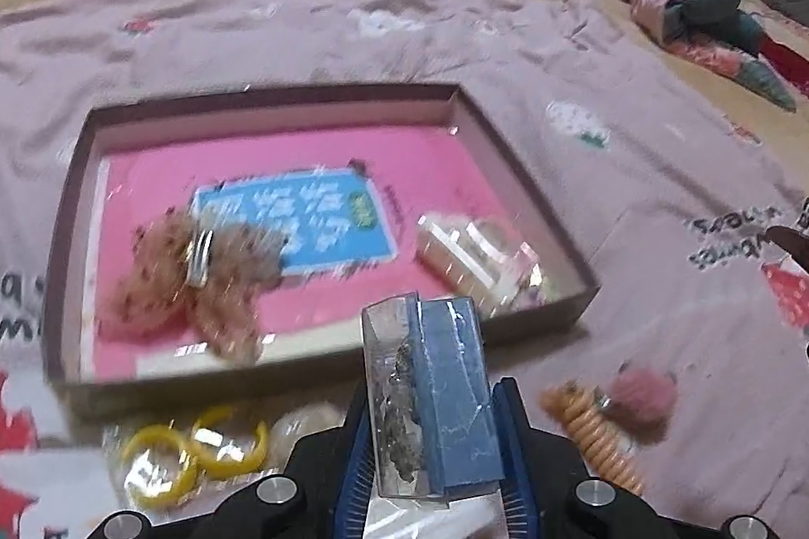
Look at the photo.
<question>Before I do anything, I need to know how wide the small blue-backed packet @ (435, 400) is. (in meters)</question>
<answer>0.025</answer>
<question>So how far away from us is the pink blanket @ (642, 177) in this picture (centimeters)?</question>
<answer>42.9</answer>
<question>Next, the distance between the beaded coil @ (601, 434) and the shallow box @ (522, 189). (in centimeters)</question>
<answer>18.1</answer>
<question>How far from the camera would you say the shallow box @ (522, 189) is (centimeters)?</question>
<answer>35.7</answer>
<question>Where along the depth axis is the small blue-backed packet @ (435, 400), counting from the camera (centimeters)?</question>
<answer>9.7</answer>
